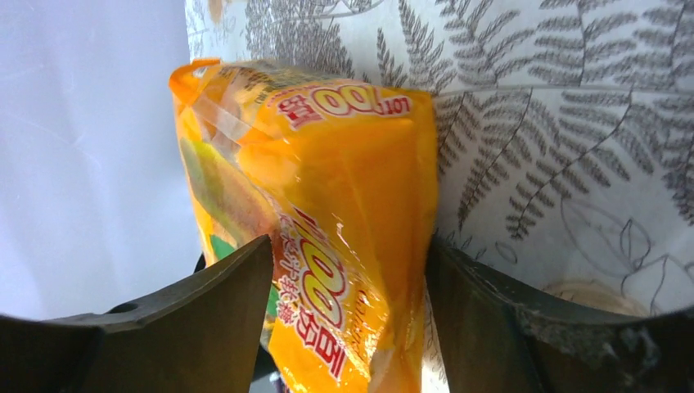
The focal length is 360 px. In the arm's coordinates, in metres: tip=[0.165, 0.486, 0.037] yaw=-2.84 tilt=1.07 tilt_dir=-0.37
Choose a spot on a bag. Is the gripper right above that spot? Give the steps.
Bag: pixel (344, 246)
Where the gripper would land: (348, 244)
Error right in the image ≈ 0.027 m
Error up in the image ≈ 0.015 m
Image right, in the arm's axes = (cos(yaw), sin(yaw)) = (cos(-2.84), sin(-2.84)) = (-0.955, -0.297)
Image up, in the arm's axes = (-sin(yaw), cos(yaw)) = (0.297, -0.955)
Move = error right * image right + error up * image up = 0.027 * (-0.955, -0.297) + 0.015 * (0.297, -0.955) = (-0.021, -0.022) m
Target = tip + move = (0.165, 0.486) + (-0.021, -0.022) = (0.144, 0.464) m
Length of the move = sqrt((-0.021)^2 + (-0.022)^2) = 0.030 m
Lined up (within 0.02 m)? 0.030 >= 0.02, so no
